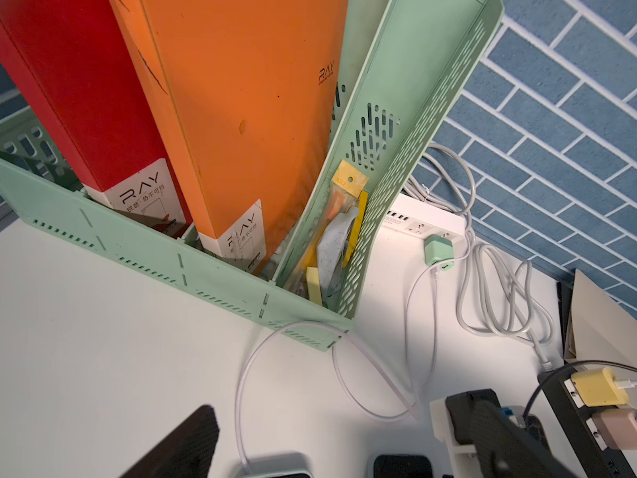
Prompt: Estimate the distance between the camera and the power strip. In inches, please. A rough figure will do. Leave out the unit.
Response: 16

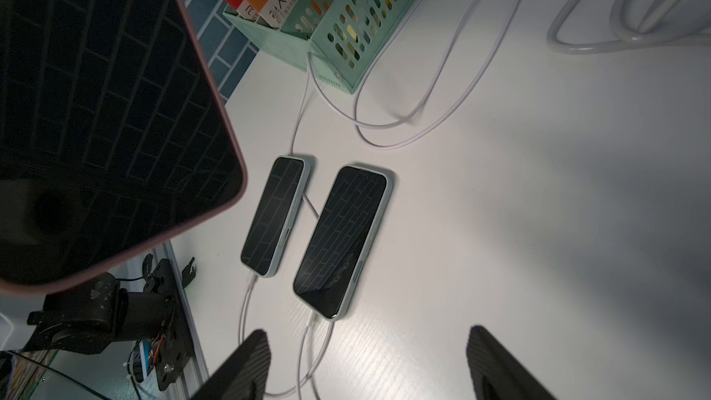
Prompt: Estimate the distance between the camera and the phone located at (330, 270). In inches, please. A rough figure will do. Leave out the unit.
Response: 11

